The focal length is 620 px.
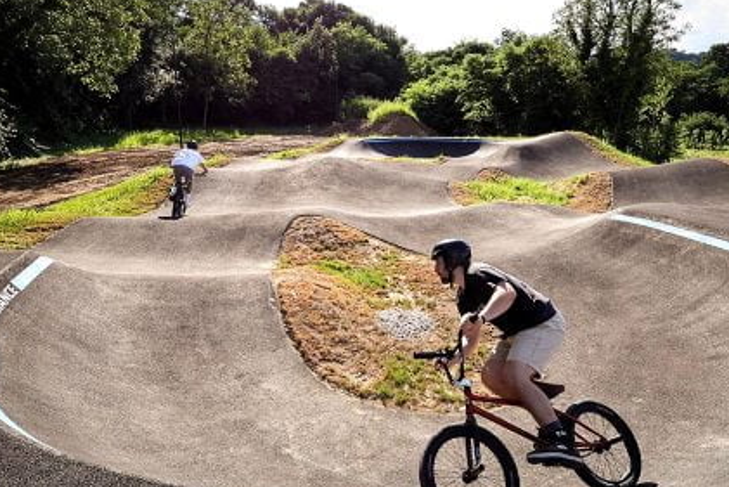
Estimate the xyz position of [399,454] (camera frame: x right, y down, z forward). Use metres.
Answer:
(0.40, 2.38, 7.03)

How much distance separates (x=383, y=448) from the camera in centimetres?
718

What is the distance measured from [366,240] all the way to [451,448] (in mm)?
9098

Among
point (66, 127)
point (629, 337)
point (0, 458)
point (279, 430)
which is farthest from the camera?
point (66, 127)

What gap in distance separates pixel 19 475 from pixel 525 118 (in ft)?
148

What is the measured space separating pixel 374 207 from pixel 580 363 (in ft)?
38.3

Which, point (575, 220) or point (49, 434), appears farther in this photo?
point (575, 220)

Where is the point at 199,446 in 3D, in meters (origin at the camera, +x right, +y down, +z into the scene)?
(-1.77, 2.19, 6.94)

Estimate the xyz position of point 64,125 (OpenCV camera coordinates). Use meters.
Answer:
(-18.64, -7.39, 40.76)

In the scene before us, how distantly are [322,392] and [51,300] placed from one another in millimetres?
4322

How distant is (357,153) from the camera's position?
33224 mm

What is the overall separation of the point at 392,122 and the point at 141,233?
1519 inches

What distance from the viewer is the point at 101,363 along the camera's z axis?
8.62 meters

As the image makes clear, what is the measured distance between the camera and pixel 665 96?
4784cm

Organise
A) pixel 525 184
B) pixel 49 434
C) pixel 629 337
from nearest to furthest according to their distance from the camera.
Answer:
pixel 49 434 → pixel 629 337 → pixel 525 184

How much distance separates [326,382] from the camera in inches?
344

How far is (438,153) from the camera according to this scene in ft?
118

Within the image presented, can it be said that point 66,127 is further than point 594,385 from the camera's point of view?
Yes

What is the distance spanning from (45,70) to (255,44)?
1248 inches

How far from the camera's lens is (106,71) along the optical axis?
34353mm

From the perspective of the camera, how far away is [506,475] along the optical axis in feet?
15.4

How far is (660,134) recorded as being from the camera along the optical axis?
42234 mm

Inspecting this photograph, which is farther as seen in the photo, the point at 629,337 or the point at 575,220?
the point at 575,220
